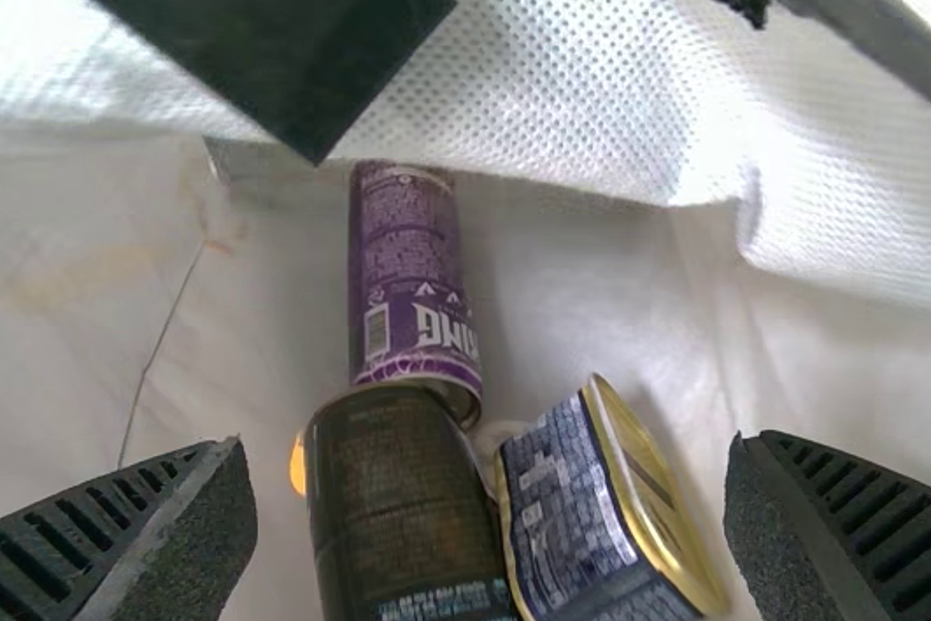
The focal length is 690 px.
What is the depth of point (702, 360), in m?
0.332
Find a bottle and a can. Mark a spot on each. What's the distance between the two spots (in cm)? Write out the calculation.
Bottle: pixel (407, 549), depth ≈ 21.4 cm
Can: pixel (414, 281), depth ≈ 30.4 cm
Gap in the image plane ≈ 10.1 cm
Depth gap = 30.4 - 21.4 = 9.0 cm
Distance = sqrt(gap in the image plane^2 + depth gap^2) = sqrt(10.1^2 + 9.0^2) = 13.5 cm
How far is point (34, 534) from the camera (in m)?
0.083
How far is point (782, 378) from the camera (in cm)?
32.3
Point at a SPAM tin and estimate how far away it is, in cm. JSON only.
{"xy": [584, 525], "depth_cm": 22.2}
